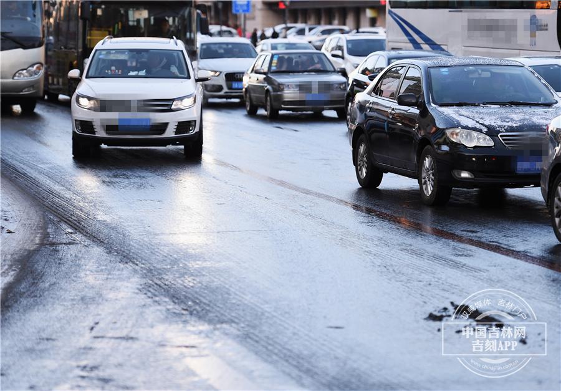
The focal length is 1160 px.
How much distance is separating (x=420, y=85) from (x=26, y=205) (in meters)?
4.27

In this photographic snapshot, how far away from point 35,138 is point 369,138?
8.34 metres

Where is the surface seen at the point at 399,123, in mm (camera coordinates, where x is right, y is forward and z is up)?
(1266, 12406, 771)

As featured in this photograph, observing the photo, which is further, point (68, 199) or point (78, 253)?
point (68, 199)

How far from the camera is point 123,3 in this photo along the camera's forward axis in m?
25.9

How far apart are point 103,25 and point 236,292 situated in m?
19.6

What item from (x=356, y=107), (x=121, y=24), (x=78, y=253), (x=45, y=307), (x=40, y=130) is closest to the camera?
(x=45, y=307)

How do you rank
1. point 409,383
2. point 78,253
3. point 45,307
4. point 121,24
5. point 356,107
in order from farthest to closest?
point 121,24, point 356,107, point 78,253, point 45,307, point 409,383

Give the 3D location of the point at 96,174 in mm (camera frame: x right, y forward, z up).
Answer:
(-2316, 14688, 267)

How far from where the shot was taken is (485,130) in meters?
11.1

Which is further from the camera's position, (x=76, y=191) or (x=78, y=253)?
(x=76, y=191)

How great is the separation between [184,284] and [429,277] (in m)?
1.66

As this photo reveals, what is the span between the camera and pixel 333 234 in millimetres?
9836

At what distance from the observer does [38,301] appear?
725cm

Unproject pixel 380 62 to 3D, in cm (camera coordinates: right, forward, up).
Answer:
(183, 2127, 244)

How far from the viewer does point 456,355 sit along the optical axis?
587 centimetres

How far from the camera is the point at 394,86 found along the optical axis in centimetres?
1303

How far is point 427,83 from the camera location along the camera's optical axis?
12.2 m

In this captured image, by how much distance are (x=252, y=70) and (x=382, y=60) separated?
620cm

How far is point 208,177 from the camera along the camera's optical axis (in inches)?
563

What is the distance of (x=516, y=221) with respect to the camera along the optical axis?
10695 mm

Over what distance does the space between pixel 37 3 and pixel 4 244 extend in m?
17.2

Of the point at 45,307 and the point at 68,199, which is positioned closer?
the point at 45,307
